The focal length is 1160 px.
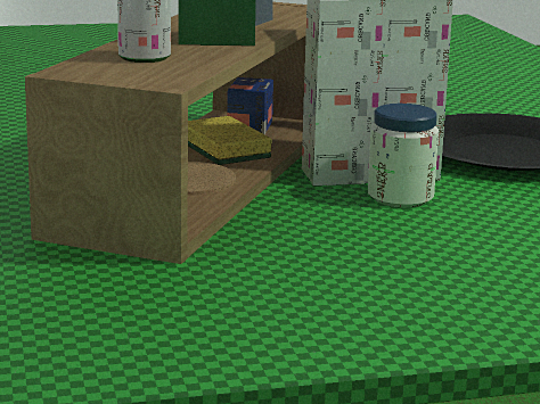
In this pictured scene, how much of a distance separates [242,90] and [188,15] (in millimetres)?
221

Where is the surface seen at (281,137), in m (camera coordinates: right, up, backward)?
(0.015, 0.081, -1.446)

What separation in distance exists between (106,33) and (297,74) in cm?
68.9

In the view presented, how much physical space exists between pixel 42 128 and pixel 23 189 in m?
0.200

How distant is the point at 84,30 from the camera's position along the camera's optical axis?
2.115 meters

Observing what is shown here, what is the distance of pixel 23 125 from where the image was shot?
151.9 centimetres

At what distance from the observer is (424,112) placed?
124.9 cm

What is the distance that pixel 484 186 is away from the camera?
4.369ft

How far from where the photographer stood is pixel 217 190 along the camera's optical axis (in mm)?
1245

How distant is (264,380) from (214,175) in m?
0.434

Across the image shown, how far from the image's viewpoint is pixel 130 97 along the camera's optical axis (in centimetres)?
105.8

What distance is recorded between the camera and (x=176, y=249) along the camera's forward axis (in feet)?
3.584

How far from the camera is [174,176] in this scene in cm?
106.9

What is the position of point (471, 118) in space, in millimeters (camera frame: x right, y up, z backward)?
(267, 110, -1544)

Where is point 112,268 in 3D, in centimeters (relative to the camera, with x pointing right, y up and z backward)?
(-14.6, -6.1, -108.3)

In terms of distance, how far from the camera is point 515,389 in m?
0.935
